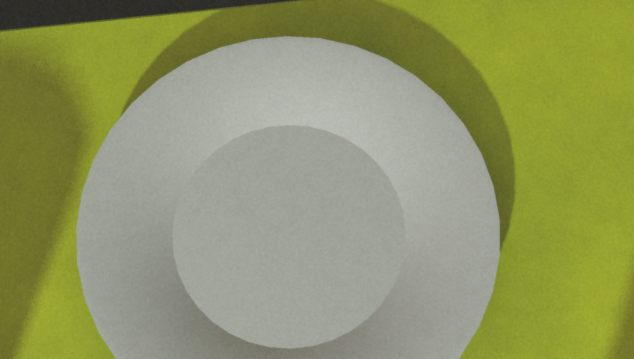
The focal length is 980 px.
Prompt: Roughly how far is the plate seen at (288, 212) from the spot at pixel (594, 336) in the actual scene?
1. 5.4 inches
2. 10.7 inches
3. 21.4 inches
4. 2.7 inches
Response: 1.

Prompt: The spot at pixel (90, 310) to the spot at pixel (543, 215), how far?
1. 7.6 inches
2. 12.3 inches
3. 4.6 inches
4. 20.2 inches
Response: 1.

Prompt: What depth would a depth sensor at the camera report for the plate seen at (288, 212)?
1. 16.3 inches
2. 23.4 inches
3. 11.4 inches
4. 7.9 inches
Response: 1.

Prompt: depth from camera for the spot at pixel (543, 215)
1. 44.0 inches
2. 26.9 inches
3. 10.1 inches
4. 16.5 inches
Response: 4.

